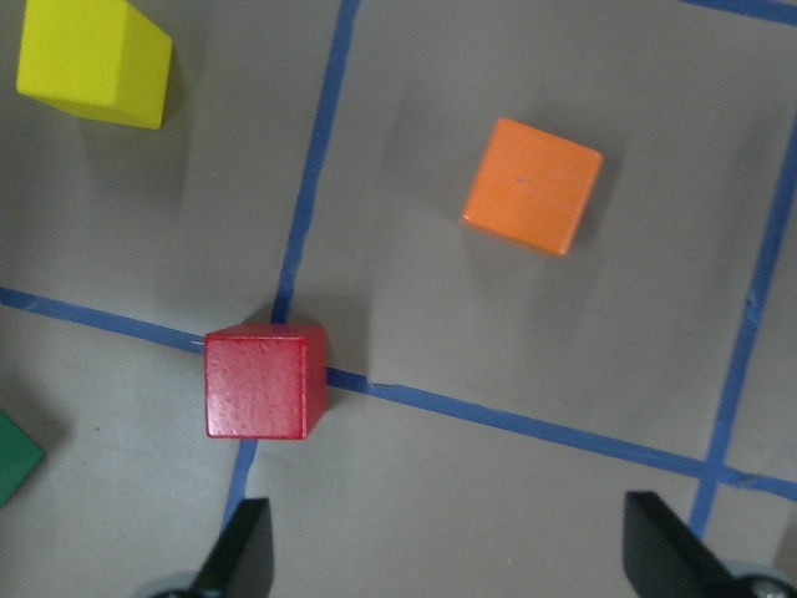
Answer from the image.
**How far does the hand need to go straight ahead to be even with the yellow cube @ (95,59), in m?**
0.123 m

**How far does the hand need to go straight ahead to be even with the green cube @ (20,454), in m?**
0.151 m

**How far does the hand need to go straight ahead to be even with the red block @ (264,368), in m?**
0.110 m

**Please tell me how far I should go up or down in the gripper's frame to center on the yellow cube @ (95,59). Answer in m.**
up 0.156 m

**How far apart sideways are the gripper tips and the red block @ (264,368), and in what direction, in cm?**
left 7.5 cm

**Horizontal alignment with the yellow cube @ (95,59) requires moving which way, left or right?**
left

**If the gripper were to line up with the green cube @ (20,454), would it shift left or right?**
left

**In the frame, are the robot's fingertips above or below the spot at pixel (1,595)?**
above

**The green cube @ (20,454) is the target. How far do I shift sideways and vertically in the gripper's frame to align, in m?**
left 0.221 m, then down 0.044 m

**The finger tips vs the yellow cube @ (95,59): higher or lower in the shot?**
lower

